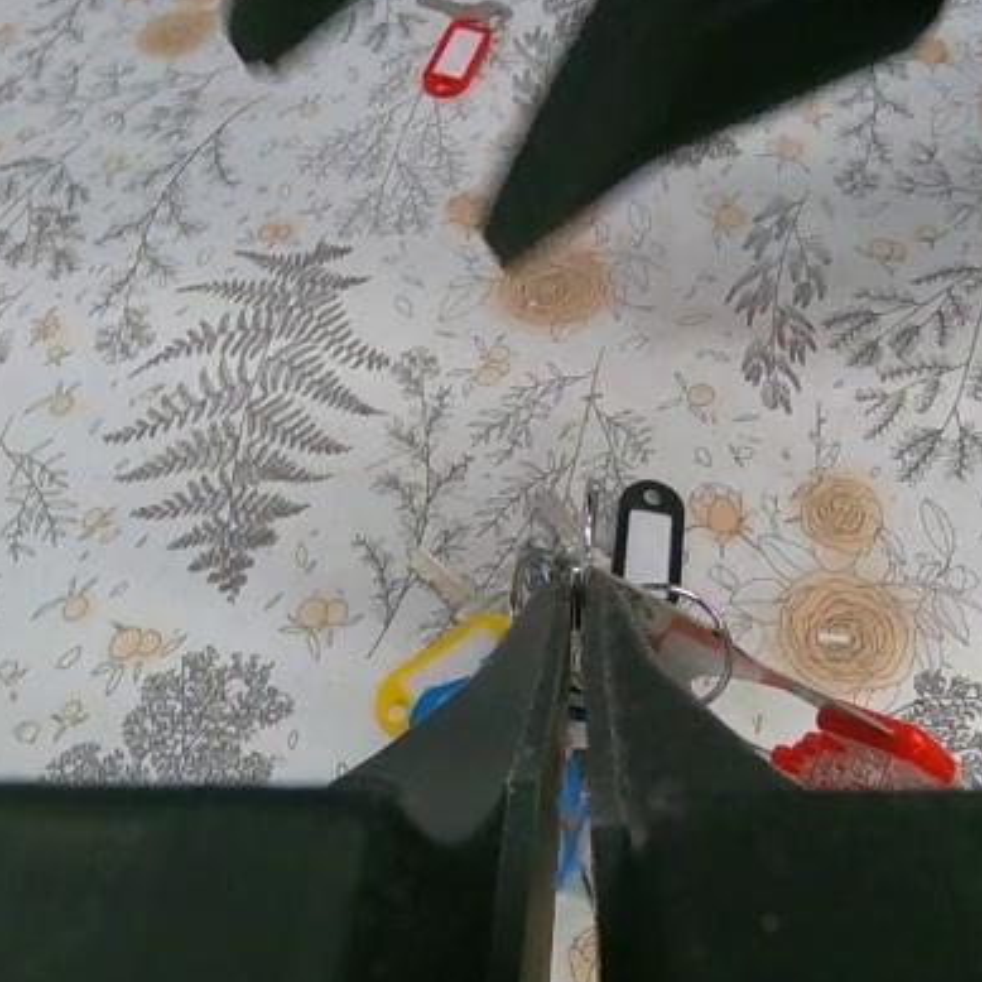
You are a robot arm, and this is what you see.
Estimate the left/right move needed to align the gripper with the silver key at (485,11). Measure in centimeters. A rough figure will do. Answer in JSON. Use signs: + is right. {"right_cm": -5}
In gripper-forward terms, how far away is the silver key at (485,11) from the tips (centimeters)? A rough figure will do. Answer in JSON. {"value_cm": 40}
